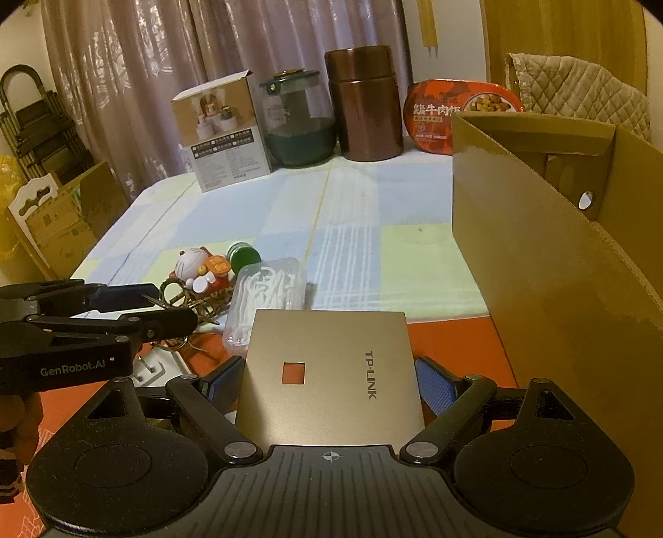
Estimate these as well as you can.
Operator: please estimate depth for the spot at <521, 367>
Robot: 16.4 centimeters
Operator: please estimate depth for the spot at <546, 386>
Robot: 7.3 centimeters
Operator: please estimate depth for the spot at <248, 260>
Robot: 29.0 centimeters
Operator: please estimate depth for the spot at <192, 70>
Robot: 106.7 centimeters
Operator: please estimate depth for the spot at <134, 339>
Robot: 13.5 centimeters
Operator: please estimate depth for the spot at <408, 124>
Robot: 45.9 centimeters
